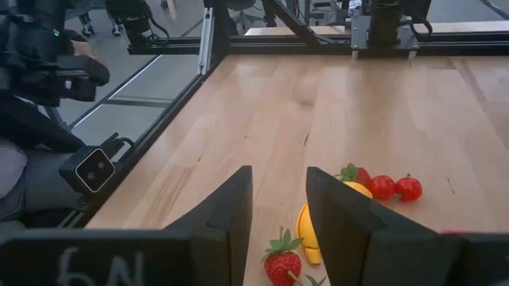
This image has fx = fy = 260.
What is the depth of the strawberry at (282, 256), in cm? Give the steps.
True span ≈ 2.9 cm
Edge pixels: (266, 255), (298, 257)
Apparent span = √((298 − 266)² + (257 − 255)²) = 32 px
Distance from the camera = focal length × true span ÷ apparent span = 260 × 2.9 ÷ 32 = 23.6 cm
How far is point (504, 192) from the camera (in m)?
0.273
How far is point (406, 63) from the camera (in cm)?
50.9
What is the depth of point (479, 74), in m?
0.447
